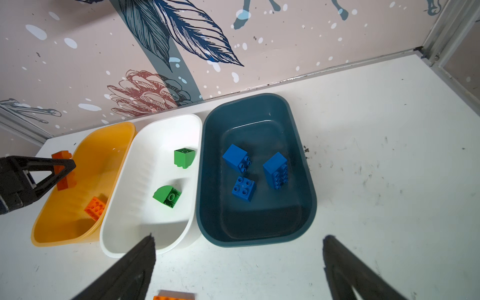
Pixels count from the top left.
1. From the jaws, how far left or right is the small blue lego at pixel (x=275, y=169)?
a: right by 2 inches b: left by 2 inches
a
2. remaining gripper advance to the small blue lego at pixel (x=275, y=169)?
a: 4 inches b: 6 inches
b
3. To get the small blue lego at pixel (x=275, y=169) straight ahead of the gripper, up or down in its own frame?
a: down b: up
a
